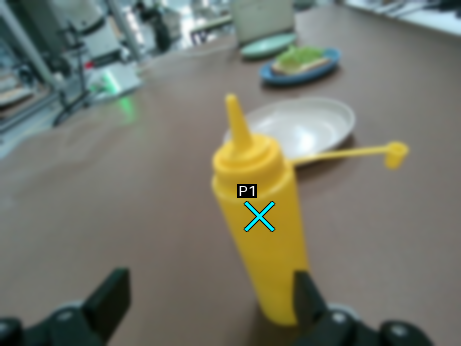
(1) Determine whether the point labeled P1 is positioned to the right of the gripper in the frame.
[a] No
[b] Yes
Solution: [b] Yes
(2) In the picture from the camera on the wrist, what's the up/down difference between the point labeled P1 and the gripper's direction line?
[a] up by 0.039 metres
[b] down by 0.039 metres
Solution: [a] up by 0.039 metres
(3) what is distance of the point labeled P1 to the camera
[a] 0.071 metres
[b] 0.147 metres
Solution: [b] 0.147 metres
